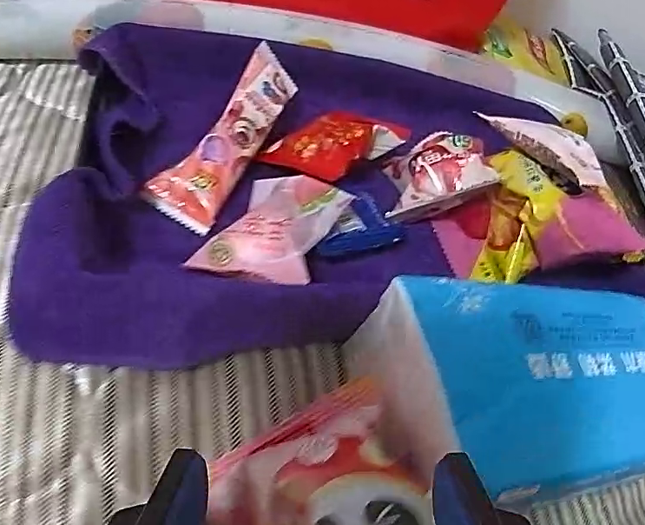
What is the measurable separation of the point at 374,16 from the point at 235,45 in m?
0.131

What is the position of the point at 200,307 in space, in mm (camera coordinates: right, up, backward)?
(-43, -15, -183)

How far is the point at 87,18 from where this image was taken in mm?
288

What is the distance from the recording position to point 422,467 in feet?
0.543

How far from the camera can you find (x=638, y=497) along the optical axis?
0.227 metres

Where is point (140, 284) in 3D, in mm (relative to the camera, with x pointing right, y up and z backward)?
(-62, -7, -176)

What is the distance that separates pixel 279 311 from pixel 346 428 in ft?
0.183

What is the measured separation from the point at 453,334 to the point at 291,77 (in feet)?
0.753

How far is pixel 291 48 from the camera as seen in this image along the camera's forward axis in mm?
333

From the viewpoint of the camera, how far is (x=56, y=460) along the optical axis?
161mm

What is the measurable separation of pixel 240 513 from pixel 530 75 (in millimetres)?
419

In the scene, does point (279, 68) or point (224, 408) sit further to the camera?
point (279, 68)

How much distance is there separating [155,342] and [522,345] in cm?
13.3

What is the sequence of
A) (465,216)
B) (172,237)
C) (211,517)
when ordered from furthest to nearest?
(465,216) > (172,237) > (211,517)

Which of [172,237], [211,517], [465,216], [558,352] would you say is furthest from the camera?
[465,216]

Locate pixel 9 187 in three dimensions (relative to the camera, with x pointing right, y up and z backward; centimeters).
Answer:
(-15.6, 4.2, -23.4)

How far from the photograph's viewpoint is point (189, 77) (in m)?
0.318

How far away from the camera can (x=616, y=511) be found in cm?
21.7

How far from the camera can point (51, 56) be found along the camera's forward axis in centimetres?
30.3

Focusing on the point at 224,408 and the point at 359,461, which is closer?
the point at 359,461

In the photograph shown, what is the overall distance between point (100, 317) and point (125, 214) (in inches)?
2.77

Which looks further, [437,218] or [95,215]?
[437,218]

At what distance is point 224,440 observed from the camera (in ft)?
0.614
